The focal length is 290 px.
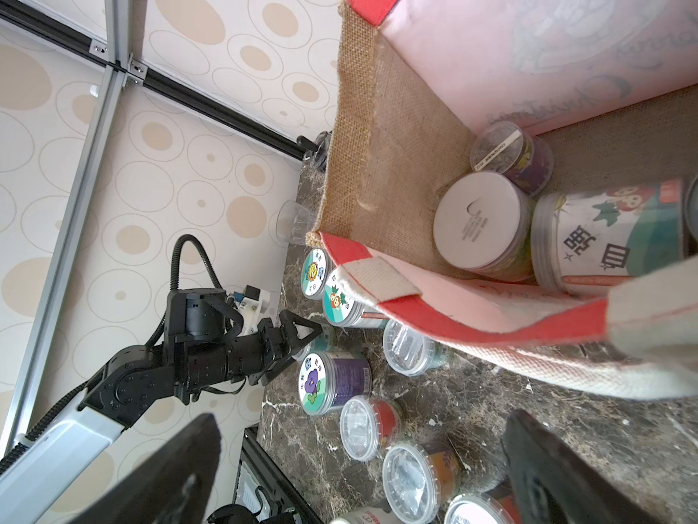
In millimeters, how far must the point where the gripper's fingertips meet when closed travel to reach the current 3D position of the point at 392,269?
95

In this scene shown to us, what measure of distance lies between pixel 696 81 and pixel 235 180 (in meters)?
0.806

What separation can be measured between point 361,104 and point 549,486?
218 millimetres

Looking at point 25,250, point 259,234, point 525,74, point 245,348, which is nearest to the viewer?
point 525,74

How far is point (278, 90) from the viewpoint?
0.651 metres

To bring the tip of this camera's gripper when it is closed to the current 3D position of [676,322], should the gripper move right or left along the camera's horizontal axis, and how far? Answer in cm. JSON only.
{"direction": "right", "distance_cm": 7.2}

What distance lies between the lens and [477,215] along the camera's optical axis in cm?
25.3

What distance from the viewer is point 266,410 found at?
0.718m

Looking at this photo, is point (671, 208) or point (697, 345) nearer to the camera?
point (697, 345)

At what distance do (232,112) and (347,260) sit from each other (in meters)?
0.731

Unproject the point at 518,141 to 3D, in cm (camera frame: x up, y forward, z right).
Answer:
(10.6, 27.0, 16.2)

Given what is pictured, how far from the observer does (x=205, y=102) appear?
0.710 metres

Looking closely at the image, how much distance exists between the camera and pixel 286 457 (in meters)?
0.614

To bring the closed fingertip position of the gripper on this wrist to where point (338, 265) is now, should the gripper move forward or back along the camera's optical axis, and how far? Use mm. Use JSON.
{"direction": "forward", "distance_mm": 71}

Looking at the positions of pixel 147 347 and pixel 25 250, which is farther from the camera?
pixel 25 250

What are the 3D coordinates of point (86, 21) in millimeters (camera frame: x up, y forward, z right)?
(412, 556, -482)

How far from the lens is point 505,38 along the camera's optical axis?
0.759ft

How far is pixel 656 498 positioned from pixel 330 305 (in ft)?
1.161

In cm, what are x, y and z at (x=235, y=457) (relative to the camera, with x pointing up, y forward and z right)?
(-46.9, 77.1, -29.0)

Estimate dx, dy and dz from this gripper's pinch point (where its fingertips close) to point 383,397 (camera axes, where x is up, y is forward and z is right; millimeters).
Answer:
(-138, 340, 47)

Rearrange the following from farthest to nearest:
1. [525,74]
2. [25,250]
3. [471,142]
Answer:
[25,250], [471,142], [525,74]

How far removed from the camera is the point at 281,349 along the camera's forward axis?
44.9 cm

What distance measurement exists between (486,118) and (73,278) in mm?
761

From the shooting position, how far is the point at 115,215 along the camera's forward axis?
24.93 inches

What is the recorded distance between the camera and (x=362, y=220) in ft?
0.680

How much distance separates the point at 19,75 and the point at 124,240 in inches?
12.18

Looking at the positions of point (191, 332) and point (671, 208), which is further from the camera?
point (191, 332)
